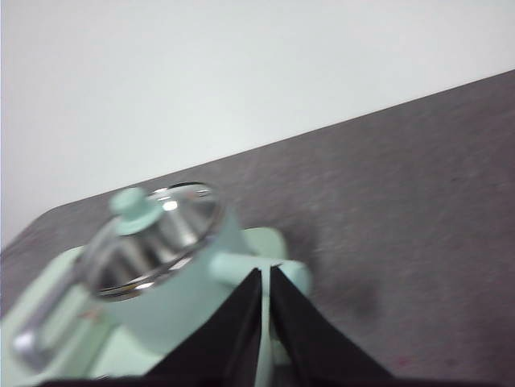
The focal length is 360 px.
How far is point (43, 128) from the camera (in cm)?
90.2
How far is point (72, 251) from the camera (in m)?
0.527
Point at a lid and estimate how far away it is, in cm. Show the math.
Position in the image: (153, 237)
Edges: (85, 284), (204, 184)
Size in the image = sqrt((204 - 85)**2 + (284 - 184)**2) = 155 px
Actual size ~ 14.5 cm
Depth = focal length * actual size / size in the image = 360 * 14.5 / 155 = 33.7 cm
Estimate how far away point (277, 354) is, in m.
0.105
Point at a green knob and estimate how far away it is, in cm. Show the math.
Position in the image: (138, 211)
Edges: (125, 189), (143, 228)
Size in the image = sqrt((143 - 125)**2 + (228 - 189)**2) = 43 px
Actual size ~ 4.0 cm
Depth = focal length * actual size / size in the image = 360 * 4.0 / 43 = 33.5 cm
